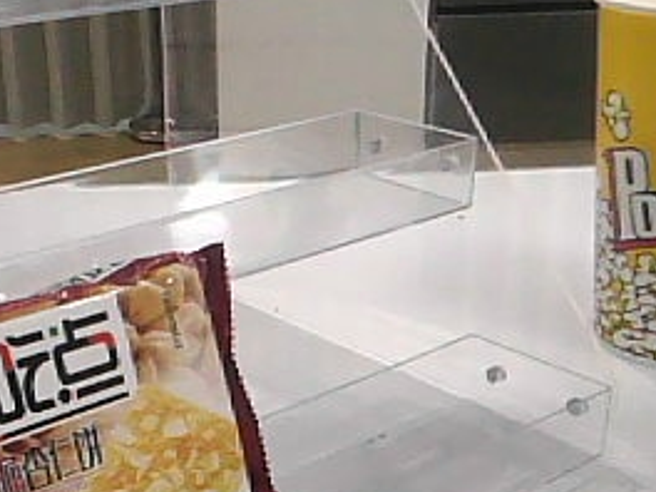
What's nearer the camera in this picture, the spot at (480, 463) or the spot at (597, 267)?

Closer: the spot at (480, 463)

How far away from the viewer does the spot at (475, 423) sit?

Close to 56.5 centimetres.

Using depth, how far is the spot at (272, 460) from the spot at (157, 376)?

It's about 15.7 centimetres.

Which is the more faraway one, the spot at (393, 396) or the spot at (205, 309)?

The spot at (393, 396) is deeper.

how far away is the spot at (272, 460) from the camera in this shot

That's 53.2 centimetres.

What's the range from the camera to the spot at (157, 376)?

Close to 38.7 centimetres.

